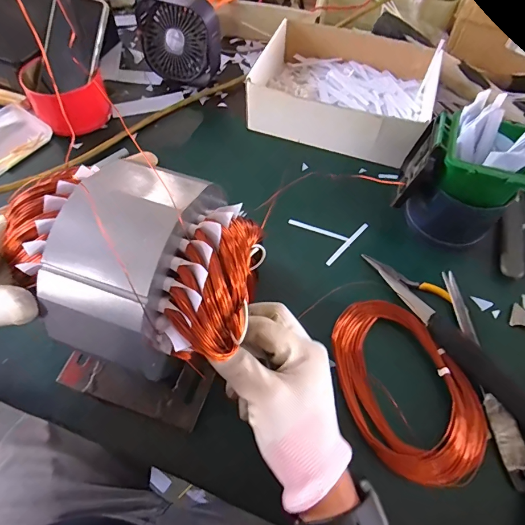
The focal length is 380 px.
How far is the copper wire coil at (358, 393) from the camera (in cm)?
36.8
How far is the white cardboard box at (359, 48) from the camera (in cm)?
55.8
